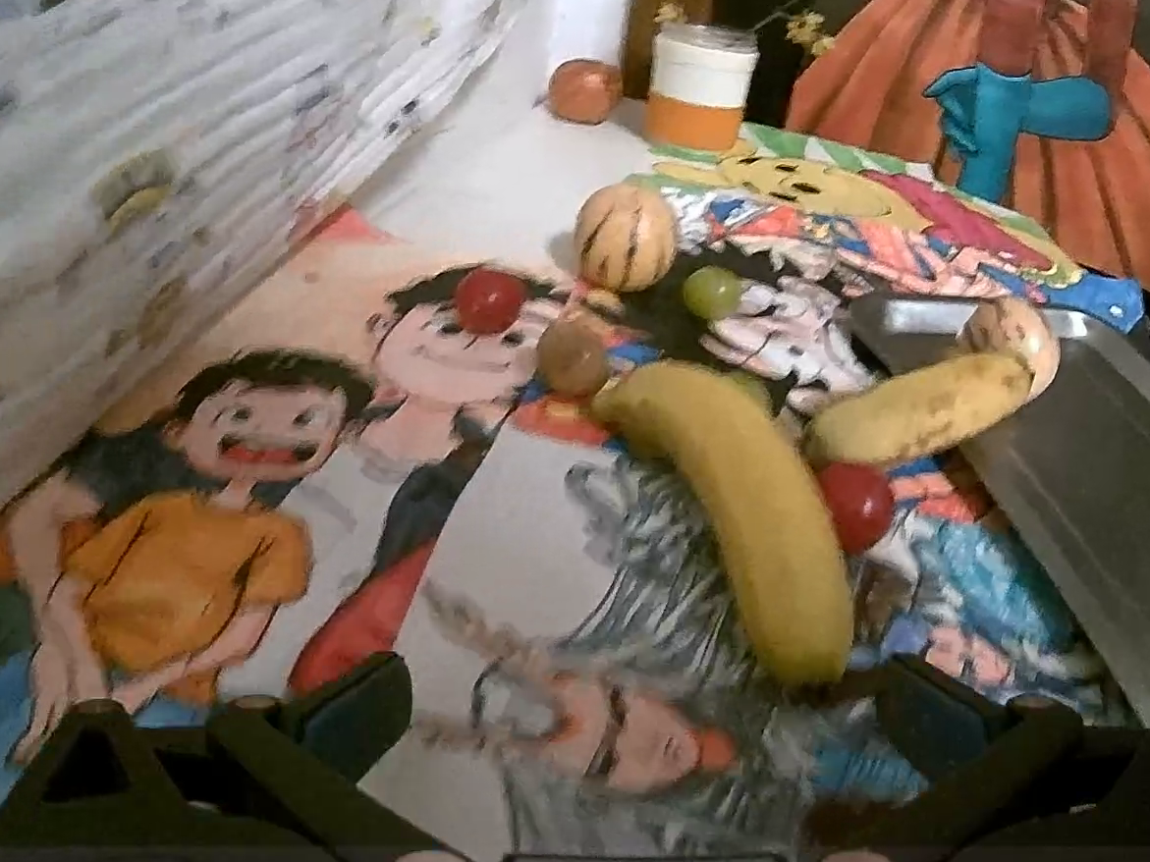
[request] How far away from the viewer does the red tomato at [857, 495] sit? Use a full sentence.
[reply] The red tomato at [857, 495] is at a depth of 21.7 centimeters.
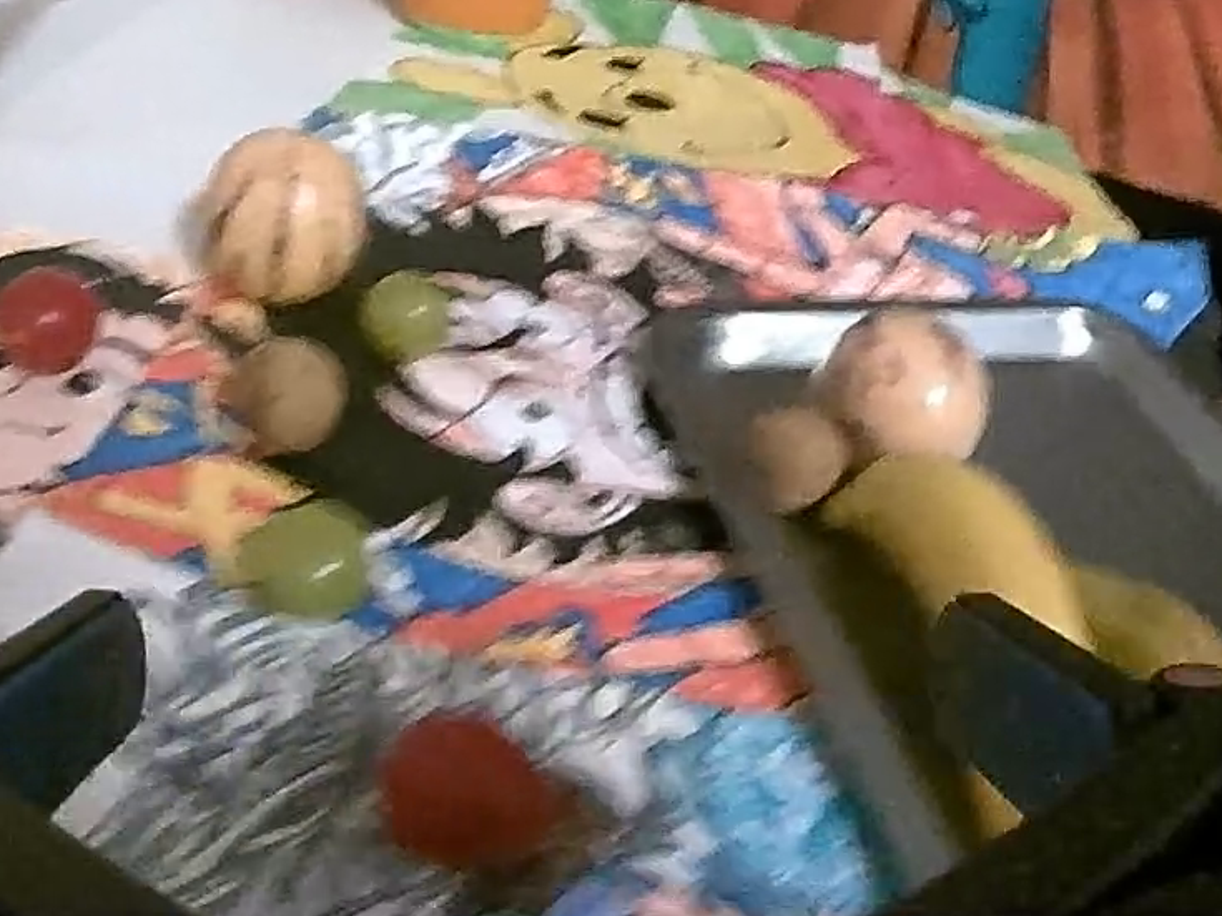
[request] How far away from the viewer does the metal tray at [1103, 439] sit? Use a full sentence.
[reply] The metal tray at [1103, 439] is at a depth of 39.0 centimeters.
